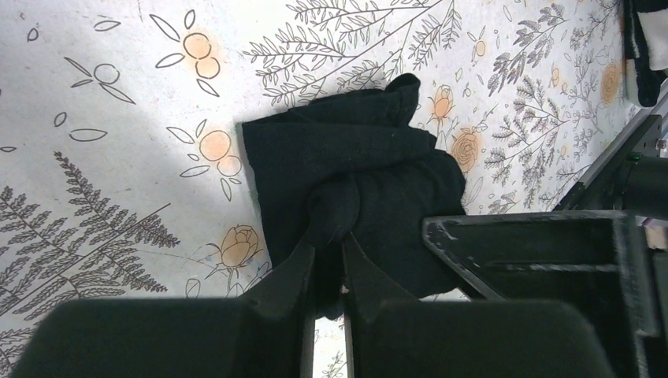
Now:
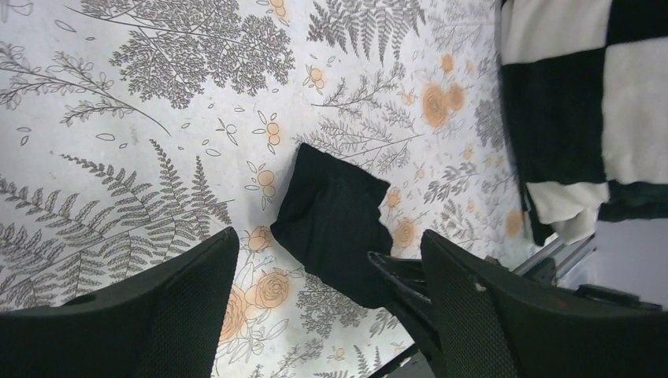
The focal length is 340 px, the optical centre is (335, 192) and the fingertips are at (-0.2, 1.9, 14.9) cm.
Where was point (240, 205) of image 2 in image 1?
[184, 207]
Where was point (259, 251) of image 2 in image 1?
[244, 264]
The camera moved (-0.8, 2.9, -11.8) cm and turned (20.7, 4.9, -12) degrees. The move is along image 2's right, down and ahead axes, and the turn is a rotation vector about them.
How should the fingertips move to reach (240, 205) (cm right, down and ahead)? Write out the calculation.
In image 1: (184, 207)
Lens distortion: small
Without the rotation = (184, 207) rotated by (-20.7, -4.9, 12) degrees = (122, 300)
Parallax in x = 122 - 240 = -118 px
Pixels from centre = 122 - 335 = -213 px
Depth = (focal length × move right - pixels from centre × move ahead) / parallax = (340 × (-0.8) - (-213) × (-11.8)) / (-118) = (-272 - 2513.4) / (-118) = -2785.4 / (-118) = 23.6 cm
Right of the camera = (x - centre x) × depth / focal length = (240 - 335) × 23.6 / 340 = -6.6 cm
Down from the camera = (y - centre y) × depth / focal length = (205 - 192) × 23.6 / 340 = 0.9 cm
From the fingertips = (right, down, depth) - fingertips = (-6.6, 0.9, 23.6) - (-0.2, 1.9, 14.9) = (-6.4, -1.0, 8.7) cm
Would the fingertips close on that exact spot? no
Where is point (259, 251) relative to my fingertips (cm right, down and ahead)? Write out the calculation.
In image 1: (244, 264)
Lens distortion: small
Without the rotation = (244, 264) rotated by (-20.7, -4.9, 12) degrees = (165, 384)
Parallax in y = 384 - 251 = 133 px
Pixels from centre = 384 - 192 = 192 px
Depth = (focal length × move down - pixels from centre × move ahead) / parallax = (340 × 2.9 - 192 × (-11.8)) / 133 = (986 - (-2265.6)) / 133 = 3251.6 / 133 = 24.4 cm
Right of the camera = (x - centre x) × depth / focal length = (259 - 335) × 24.4 / 340 = -5.5 cm
Down from the camera = (y - centre y) × depth / focal length = (251 - 192) × 24.4 / 340 = 4.2 cm
From the fingertips = (right, down, depth) - fingertips = (-5.5, 4.2, 24.4) - (-0.2, 1.9, 14.9) = (-5.3, 2.3, 9.5) cm
Would the fingertips close on that exact spot? no
